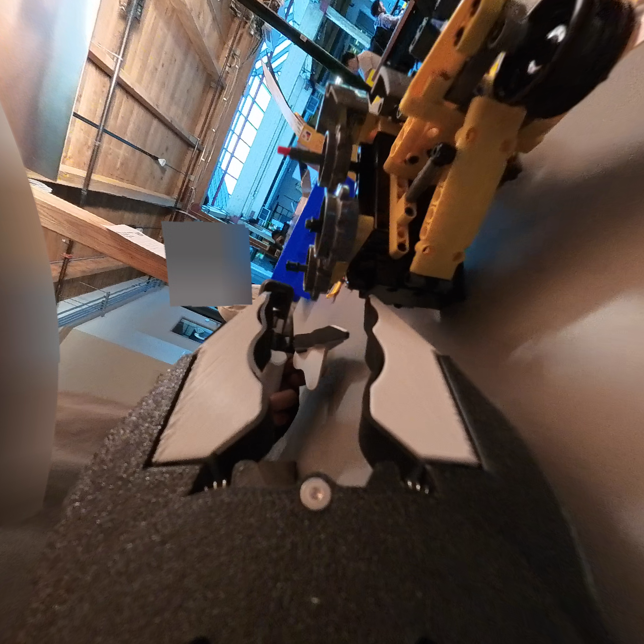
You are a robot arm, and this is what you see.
Input: what is distance of the blue bin located at x=300, y=244 to the camera
Output: approx. 57.9 centimetres
Input: delta depth the spot at pixel x=161, y=50 vs the spot at pixel x=562, y=262?
Output: approx. 354.2 centimetres
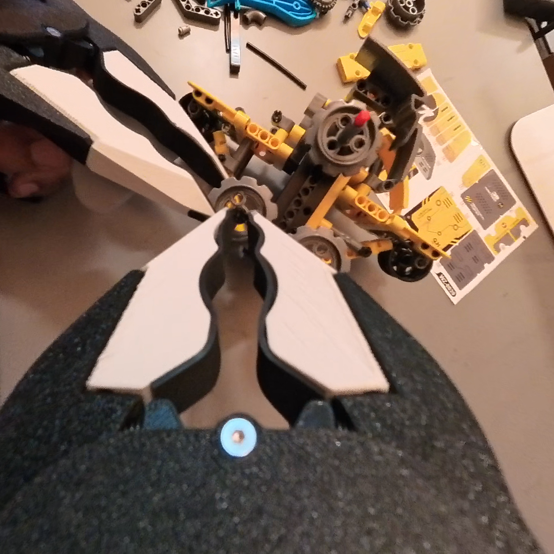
Input: what is distance of the grey table located at x=78, y=253 to the camera
Output: approx. 21.2 centimetres
Input: delta depth the sticker sheet located at x=464, y=213 vs the red-tipped axle located at x=359, y=119?
Output: approx. 18.0 centimetres
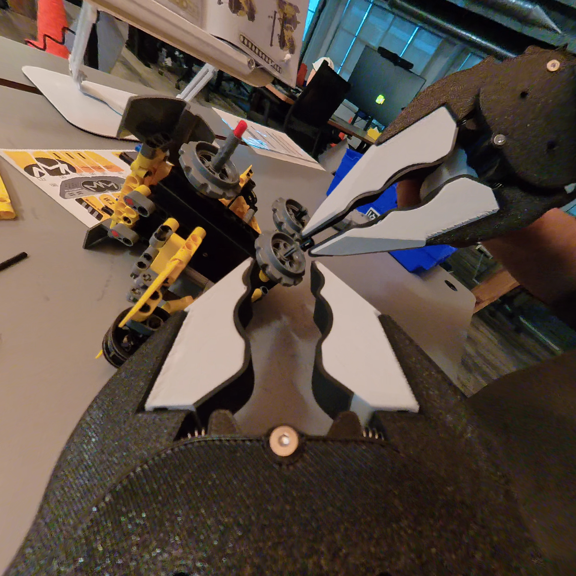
Input: what is distance of the grey table located at x=46, y=311 to the camera
Output: approx. 14.8 centimetres
Input: delta depth the spot at pixel x=8, y=168 vs the spot at pixel x=457, y=125?
Output: approx. 7.1 centimetres
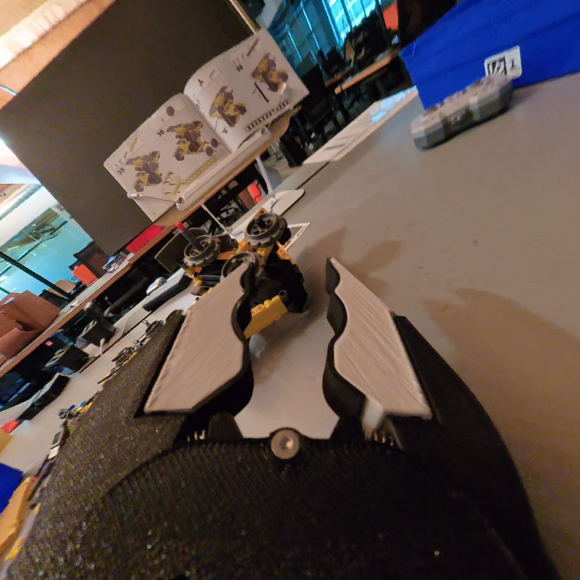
Input: what is distance of the grey table located at x=439, y=251 to the camera
Output: approx. 20.4 centimetres
Input: delta depth the spot at pixel x=151, y=129 vs the spot at pixel x=483, y=209?
Output: approx. 20.7 centimetres
